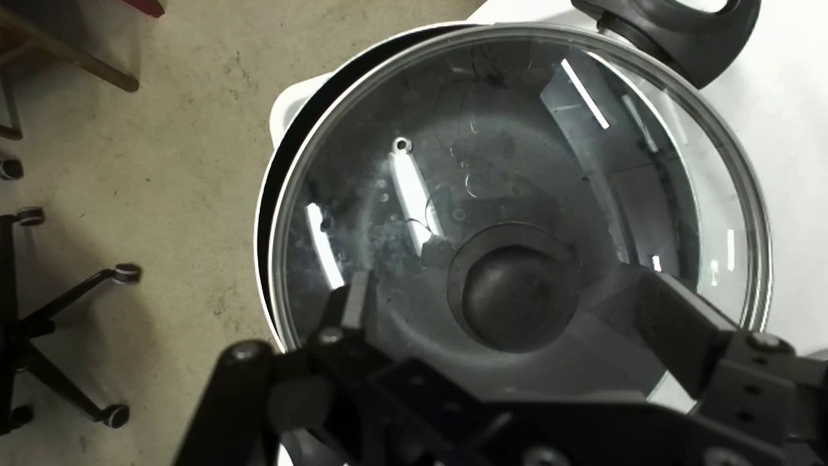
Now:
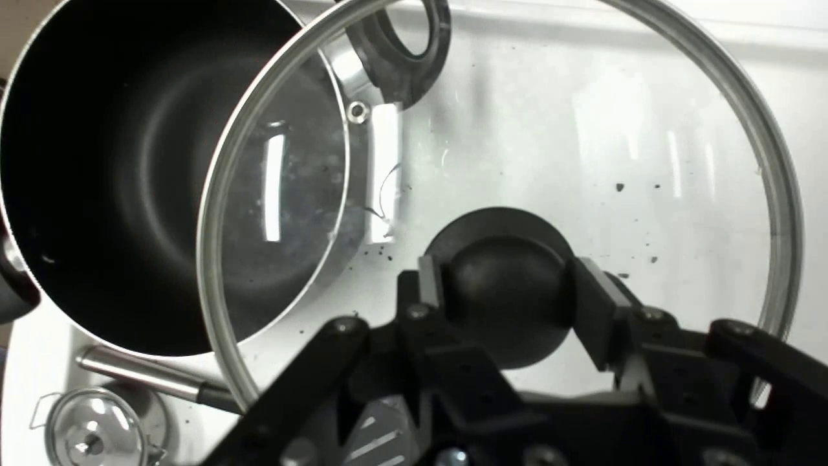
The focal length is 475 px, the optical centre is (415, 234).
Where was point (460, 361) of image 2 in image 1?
on the gripper
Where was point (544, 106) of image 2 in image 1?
[806, 31]
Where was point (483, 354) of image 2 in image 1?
on the gripper
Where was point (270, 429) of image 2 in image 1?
on the gripper
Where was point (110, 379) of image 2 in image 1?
out of view
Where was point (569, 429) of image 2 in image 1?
on the gripper
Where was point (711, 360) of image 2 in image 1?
on the gripper
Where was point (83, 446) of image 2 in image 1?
out of view
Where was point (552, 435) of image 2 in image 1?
on the gripper
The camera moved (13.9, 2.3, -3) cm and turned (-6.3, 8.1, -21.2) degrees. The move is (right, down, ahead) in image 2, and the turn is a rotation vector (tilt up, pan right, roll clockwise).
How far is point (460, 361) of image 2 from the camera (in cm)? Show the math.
In image 1: it moves with the camera, so can't triangulate
Estimated depth ≈ 9.9 cm
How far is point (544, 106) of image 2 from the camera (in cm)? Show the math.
In image 1: (806, 31)
Lens distortion: small
Without the rotation = (806, 31) rotated by (6.3, -8.1, 21.2) degrees = (767, 129)
Parallax in x = 767 − 544 = 223 px
Pixels from centre = 767 − 415 = 352 px
Depth = (focal length × move right − pixels from centre × move ahead) / parallax = (475 × 13.9 − 352 × (-3)) / 223 = (6602.5 − (-1056)) / 223 = 7658.5 / 223 = 34.3 cm
